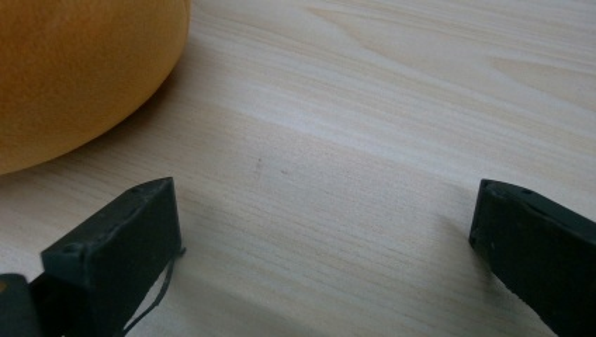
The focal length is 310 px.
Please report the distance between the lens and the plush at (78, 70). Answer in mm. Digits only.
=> 77
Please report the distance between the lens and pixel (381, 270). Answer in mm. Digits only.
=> 93
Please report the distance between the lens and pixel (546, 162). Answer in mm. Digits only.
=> 111
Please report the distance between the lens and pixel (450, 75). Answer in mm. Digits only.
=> 130
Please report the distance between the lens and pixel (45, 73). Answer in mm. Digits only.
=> 72
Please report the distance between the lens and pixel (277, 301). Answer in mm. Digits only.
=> 89
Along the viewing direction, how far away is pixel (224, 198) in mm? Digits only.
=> 104
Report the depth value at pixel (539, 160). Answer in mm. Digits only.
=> 112
